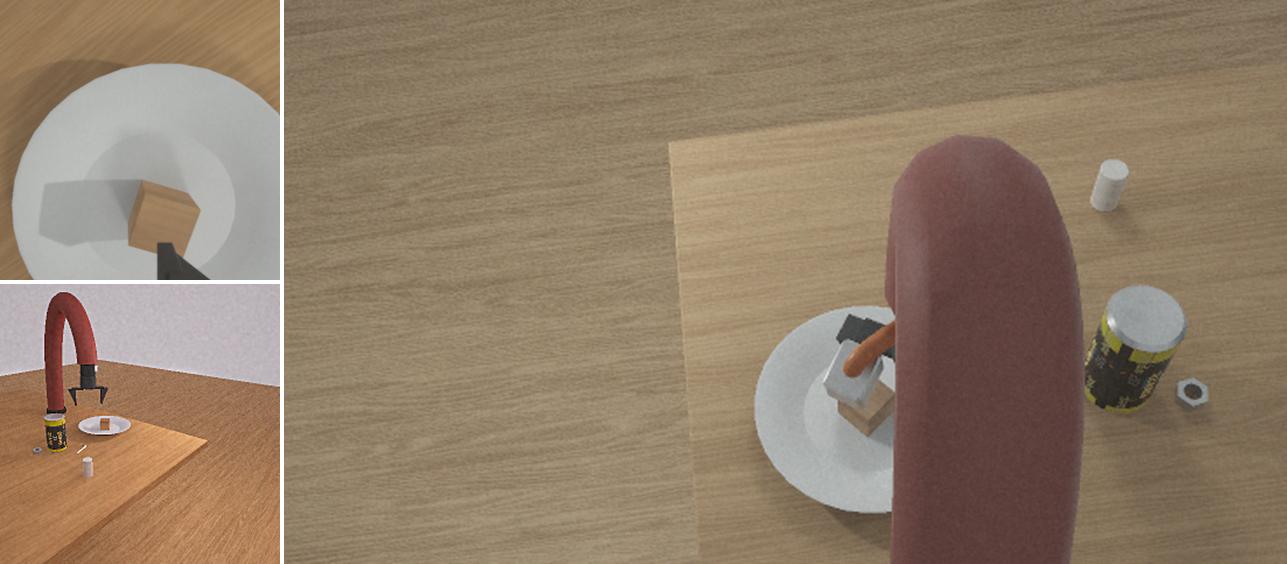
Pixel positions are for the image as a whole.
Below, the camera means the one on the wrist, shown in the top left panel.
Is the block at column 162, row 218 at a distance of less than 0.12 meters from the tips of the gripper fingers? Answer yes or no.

Yes.

